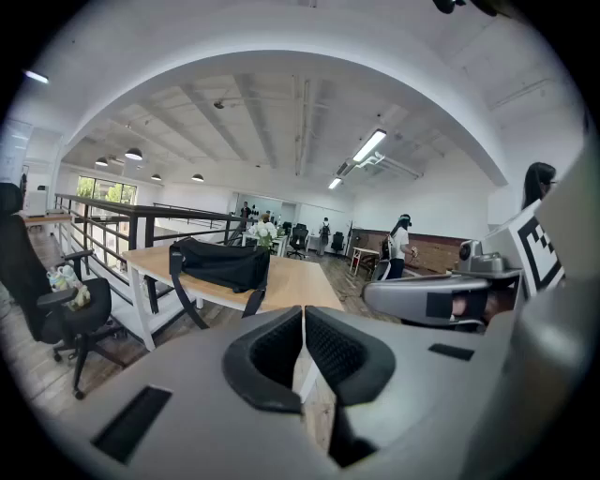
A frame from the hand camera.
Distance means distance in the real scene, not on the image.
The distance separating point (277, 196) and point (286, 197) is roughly 0.4 m.
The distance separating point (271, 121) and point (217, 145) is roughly 2.8 m.
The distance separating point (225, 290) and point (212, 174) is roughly 6.7 m.
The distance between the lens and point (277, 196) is 5.6 m.
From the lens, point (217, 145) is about 4.3 m away.
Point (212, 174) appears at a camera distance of 5.3 m.
